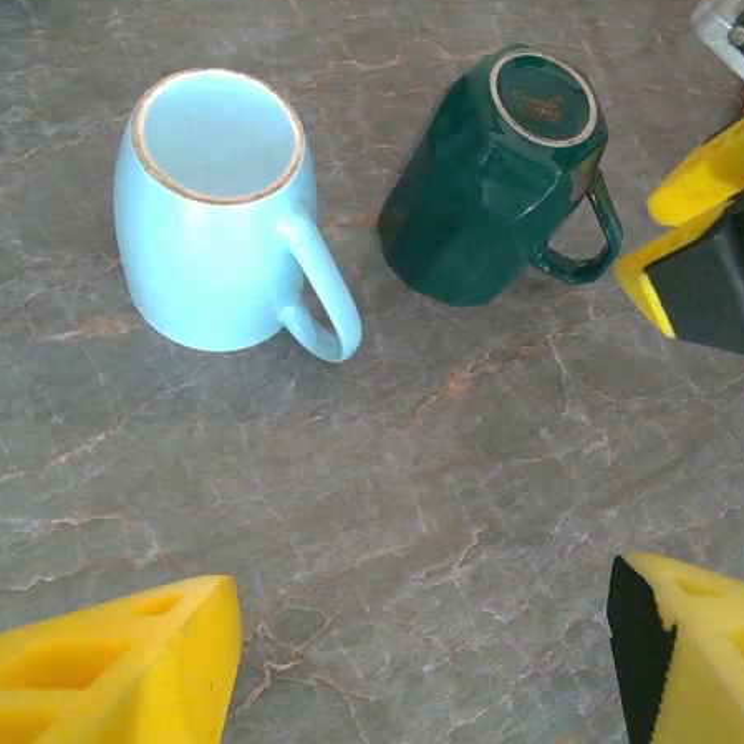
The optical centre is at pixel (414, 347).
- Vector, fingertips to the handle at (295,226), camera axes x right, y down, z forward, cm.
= -4.3, -7.7, 13.4
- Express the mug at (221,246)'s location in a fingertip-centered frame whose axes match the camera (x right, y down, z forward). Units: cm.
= -6.8, -7.0, 13.1
